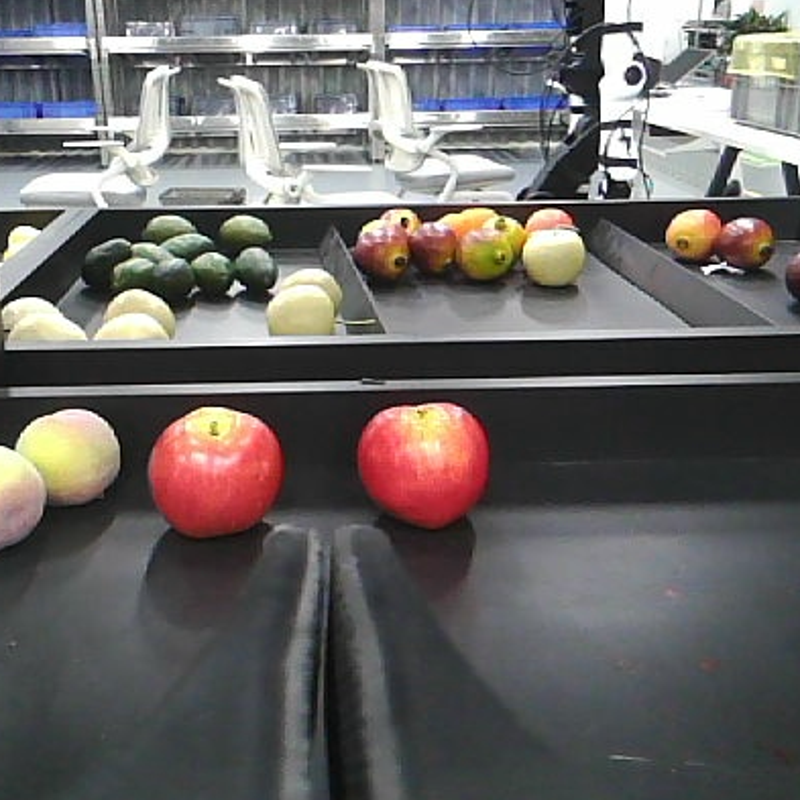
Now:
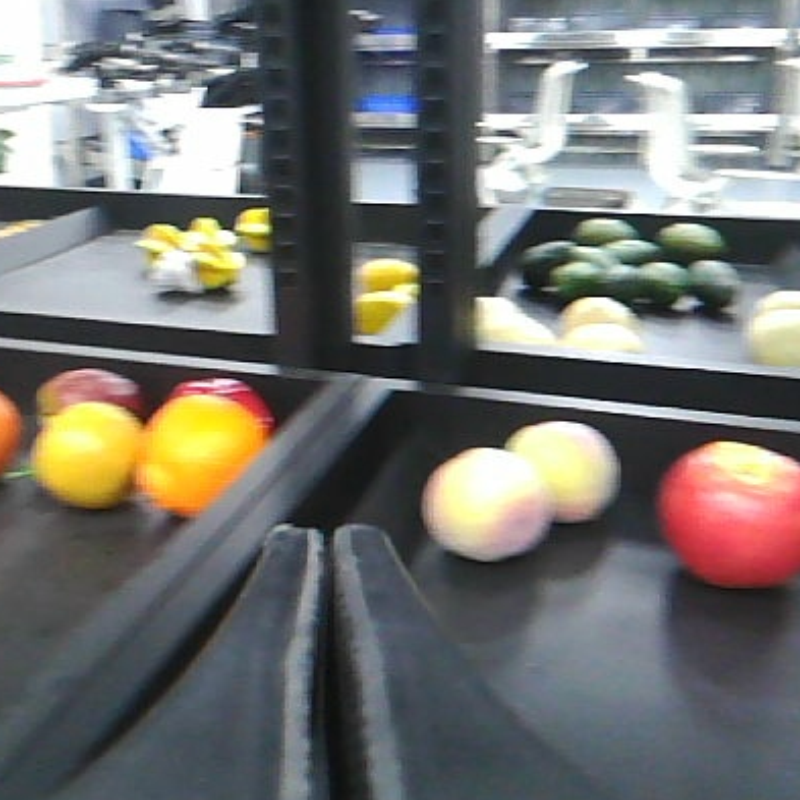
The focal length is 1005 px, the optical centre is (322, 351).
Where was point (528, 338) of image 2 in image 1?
[57, 335]
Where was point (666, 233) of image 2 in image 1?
[227, 225]
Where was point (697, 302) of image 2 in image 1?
[241, 286]
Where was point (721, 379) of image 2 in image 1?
[220, 353]
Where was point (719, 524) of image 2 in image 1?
[189, 482]
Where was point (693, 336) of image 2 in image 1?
[234, 318]
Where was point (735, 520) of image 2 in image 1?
[201, 476]
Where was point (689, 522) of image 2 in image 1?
[167, 484]
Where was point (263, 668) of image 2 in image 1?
on the gripper
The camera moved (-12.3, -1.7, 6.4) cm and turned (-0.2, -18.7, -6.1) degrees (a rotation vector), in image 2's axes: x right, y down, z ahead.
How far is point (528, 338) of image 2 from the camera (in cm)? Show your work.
Match in image 1: (57, 335)
Lens distortion: small
Corrected for the turn = (57, 335) rotated by (0.2, 18.7, 6.1) degrees = (394, 322)
Disparity in x = 394 - 528 = -134 px
Pixels from centre = 394 - 322 = 72 px
Depth = (focal length * move right - pixels from centre * move ahead) / disparity = (1005 * (-12.3) - 72 * 6.4) / (-134) = (-12361.5 - 460.8) / (-134) = -12822.3 / (-134) = 95.7 cm
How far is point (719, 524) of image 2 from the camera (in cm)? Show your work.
Match in image 1: (189, 482)
Lens distortion: small
Corrected for the turn = (189, 482) rotated by (0.2, 18.7, 6.1) degrees = (506, 482)
Disparity in x = 506 - 719 = -213 px
Pixels from centre = 506 - 322 = 184 px
Depth = (focal length * move right - pixels from centre * move ahead) / disparity = (1005 * (-12.3) - 184 * 6.4) / (-213) = (-12361.5 - 1177.6) / (-213) = -13539.1 / (-213) = 63.6 cm
